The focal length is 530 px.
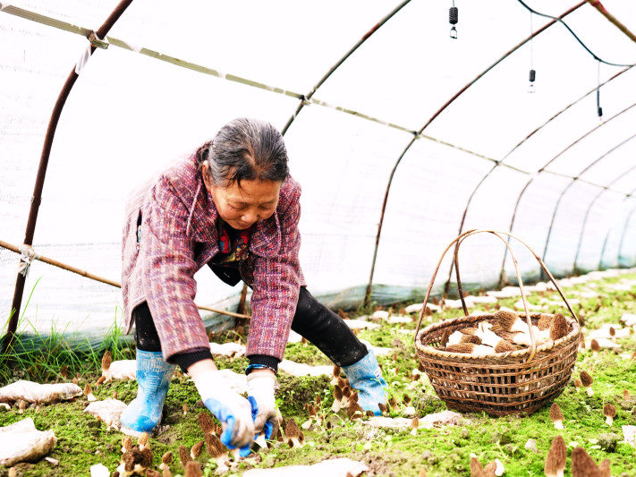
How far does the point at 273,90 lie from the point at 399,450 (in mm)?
2804

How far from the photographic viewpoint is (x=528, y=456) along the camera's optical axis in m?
2.05

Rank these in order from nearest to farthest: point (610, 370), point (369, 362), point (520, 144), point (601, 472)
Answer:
point (601, 472) → point (369, 362) → point (610, 370) → point (520, 144)

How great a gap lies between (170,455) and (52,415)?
93 cm

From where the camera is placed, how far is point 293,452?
2173mm

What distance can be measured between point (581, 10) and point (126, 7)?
3810 millimetres

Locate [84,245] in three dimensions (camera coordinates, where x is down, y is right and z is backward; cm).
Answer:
(5, -158, -356)

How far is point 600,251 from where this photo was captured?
1124 cm

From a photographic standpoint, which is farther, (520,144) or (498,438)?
(520,144)

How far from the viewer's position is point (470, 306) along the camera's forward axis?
6.32m

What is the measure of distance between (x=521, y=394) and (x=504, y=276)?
612 centimetres

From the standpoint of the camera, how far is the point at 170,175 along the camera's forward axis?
226 centimetres

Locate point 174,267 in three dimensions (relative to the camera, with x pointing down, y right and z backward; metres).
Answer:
(0.12, -0.58, -2.11)

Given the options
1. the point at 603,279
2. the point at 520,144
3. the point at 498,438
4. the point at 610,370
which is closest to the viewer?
the point at 498,438

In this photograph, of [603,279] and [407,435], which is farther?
[603,279]

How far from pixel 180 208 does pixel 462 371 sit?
1493 mm

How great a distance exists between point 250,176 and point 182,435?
1360 millimetres

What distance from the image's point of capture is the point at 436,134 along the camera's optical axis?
5619 mm

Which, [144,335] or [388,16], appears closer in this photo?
[144,335]

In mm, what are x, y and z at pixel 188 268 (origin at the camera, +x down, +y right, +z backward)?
(122, -537, -2174)

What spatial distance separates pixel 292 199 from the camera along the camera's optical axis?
8.33 ft

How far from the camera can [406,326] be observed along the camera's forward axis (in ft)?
17.2

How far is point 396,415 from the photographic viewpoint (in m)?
2.82
